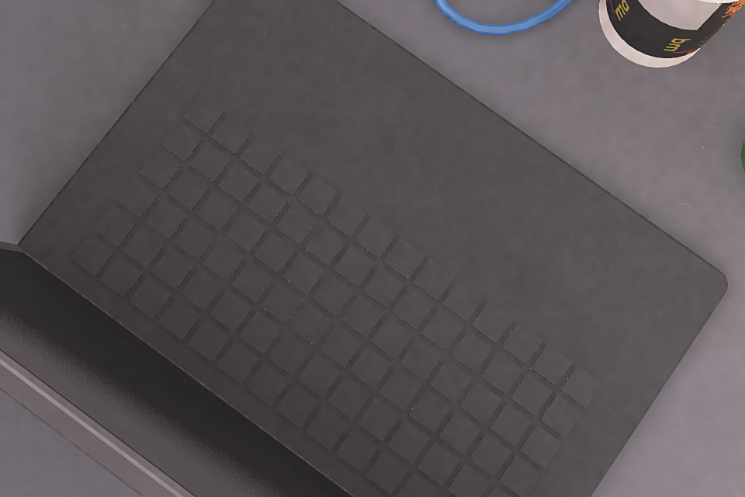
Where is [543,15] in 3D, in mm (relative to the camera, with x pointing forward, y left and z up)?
(559, -96, 131)

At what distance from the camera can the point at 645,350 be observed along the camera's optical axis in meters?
0.53

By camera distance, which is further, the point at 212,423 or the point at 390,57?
the point at 390,57

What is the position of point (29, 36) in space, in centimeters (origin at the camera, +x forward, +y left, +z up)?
(55.2, 19.0, 11.8)

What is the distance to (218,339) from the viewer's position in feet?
1.69

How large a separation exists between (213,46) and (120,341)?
173 millimetres

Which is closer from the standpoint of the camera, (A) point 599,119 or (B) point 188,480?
(B) point 188,480

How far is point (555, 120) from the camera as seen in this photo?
1.823 feet

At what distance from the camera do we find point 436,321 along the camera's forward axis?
1.712ft

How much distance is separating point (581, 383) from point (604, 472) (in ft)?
0.15

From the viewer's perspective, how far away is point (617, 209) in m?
0.54

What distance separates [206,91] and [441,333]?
7.14 inches

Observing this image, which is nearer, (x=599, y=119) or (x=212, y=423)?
(x=212, y=423)

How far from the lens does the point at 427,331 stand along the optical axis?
521 millimetres

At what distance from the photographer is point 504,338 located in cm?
52.3

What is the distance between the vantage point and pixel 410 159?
0.54 meters

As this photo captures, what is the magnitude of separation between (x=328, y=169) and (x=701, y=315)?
0.21 m
